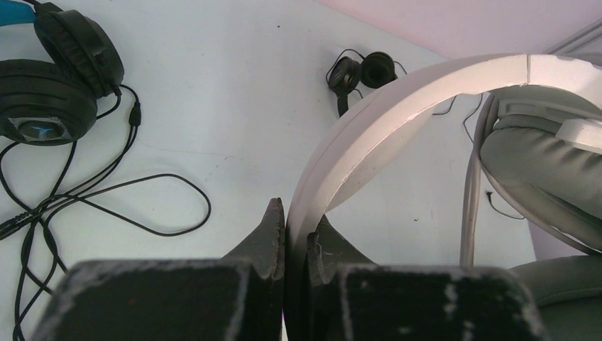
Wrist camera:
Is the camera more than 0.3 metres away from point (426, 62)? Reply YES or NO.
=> YES.
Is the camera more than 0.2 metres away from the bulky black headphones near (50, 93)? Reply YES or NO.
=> YES.
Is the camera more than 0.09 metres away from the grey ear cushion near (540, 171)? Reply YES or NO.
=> YES.
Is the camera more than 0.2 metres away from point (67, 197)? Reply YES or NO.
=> YES.
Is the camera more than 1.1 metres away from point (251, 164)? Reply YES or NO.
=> NO.
